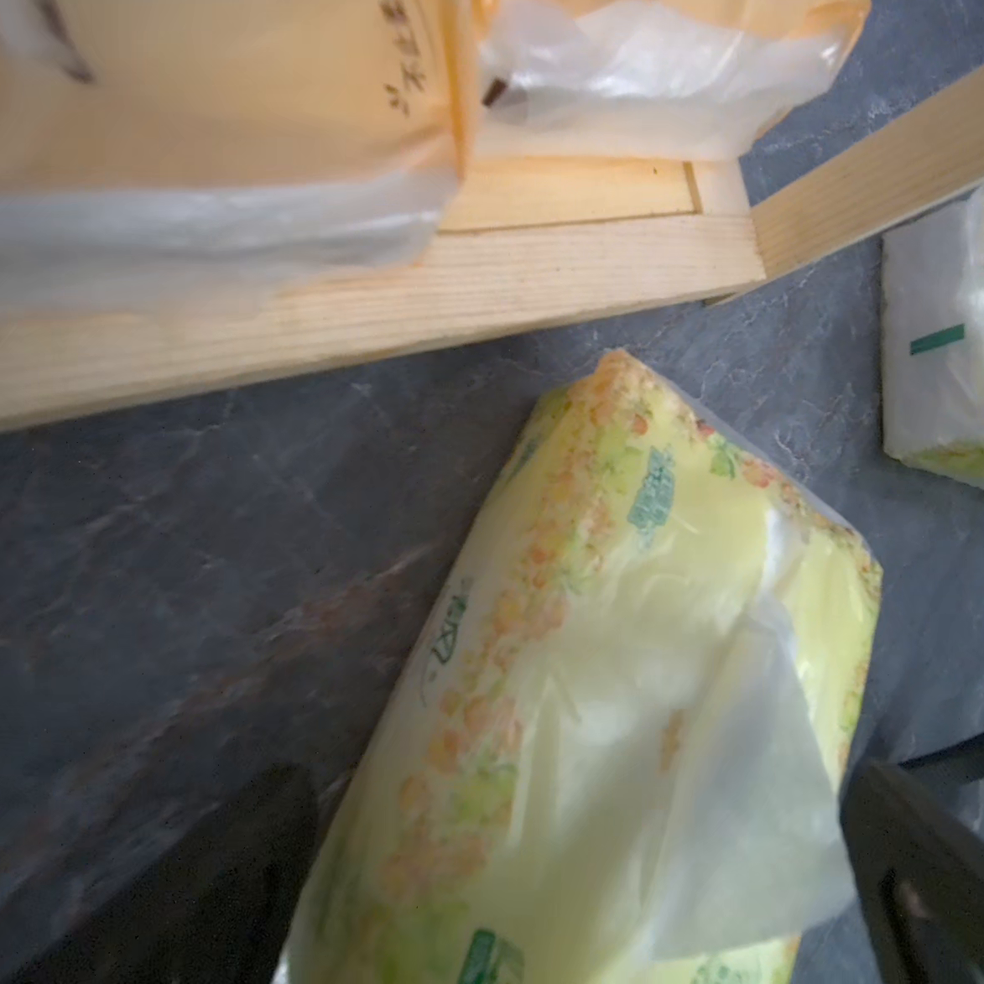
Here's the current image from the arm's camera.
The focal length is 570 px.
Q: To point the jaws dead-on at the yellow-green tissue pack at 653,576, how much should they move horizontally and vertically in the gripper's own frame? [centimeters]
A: right by 1.6, then up by 2.4
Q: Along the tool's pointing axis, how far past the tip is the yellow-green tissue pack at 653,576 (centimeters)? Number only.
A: 2.4
